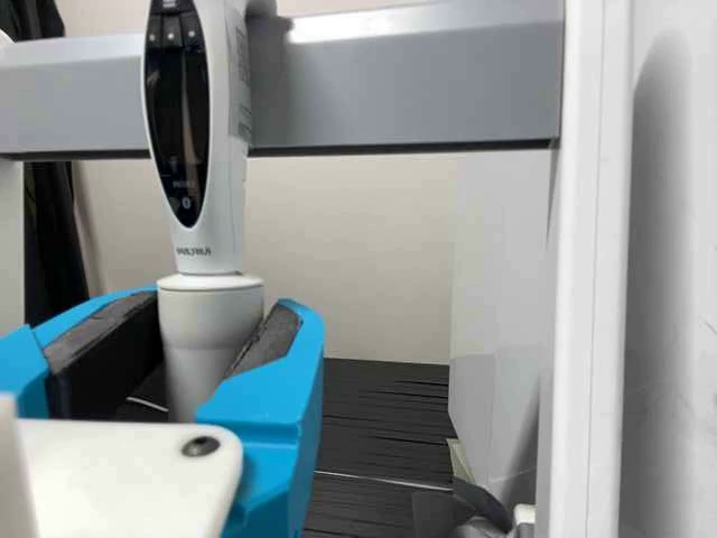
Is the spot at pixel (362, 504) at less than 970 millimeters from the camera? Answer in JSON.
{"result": true}
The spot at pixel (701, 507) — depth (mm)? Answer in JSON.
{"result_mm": 163}
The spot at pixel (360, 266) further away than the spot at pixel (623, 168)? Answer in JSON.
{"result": true}
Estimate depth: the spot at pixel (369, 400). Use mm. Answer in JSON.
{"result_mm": 632}
